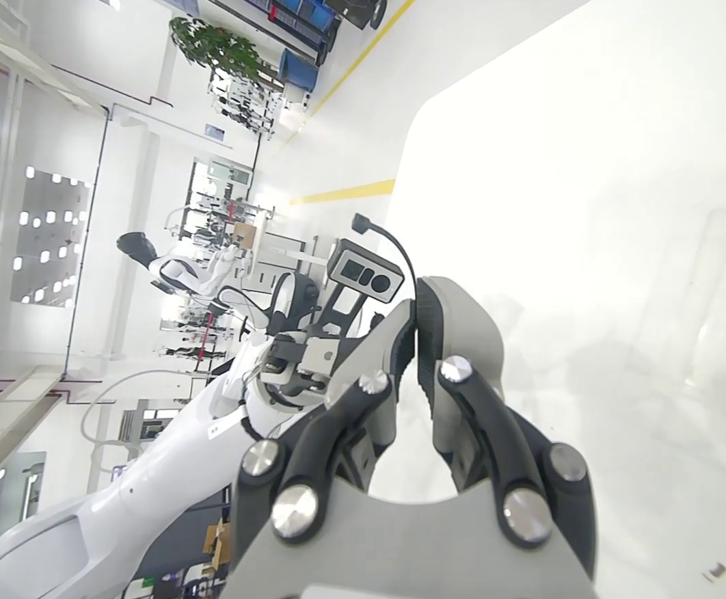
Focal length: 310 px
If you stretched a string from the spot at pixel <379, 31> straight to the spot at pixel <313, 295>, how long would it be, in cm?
258.6
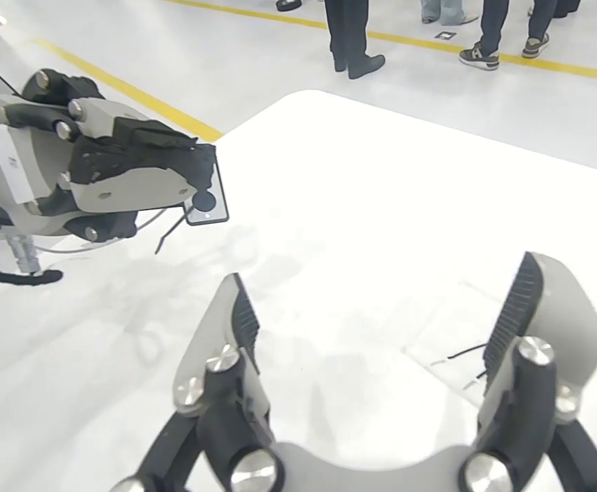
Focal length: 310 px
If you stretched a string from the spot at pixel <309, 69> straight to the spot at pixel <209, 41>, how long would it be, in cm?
128.3
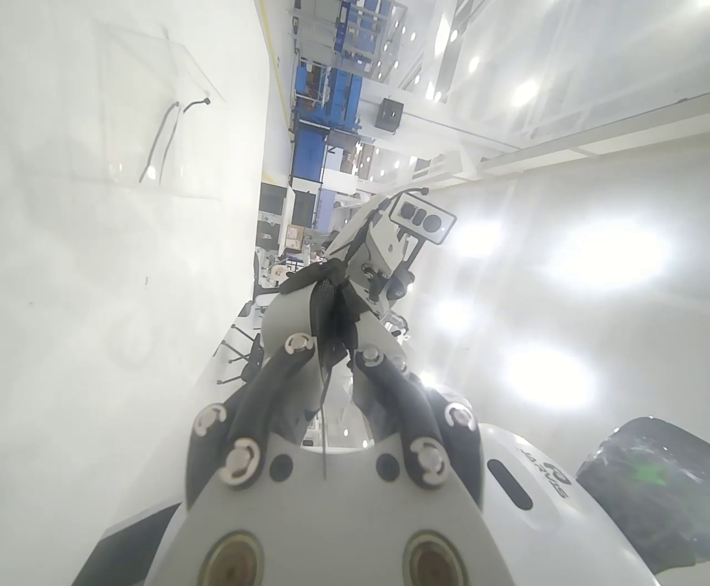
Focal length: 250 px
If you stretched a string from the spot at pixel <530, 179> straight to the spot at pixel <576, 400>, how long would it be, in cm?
342.1
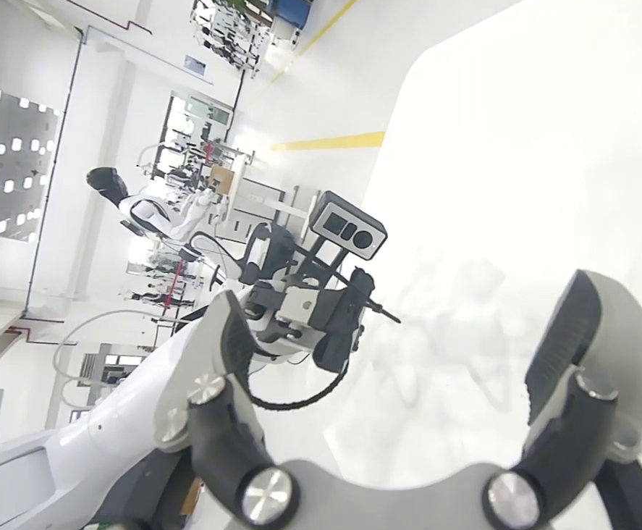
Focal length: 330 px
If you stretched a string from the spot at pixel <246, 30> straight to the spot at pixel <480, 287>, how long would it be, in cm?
617.8
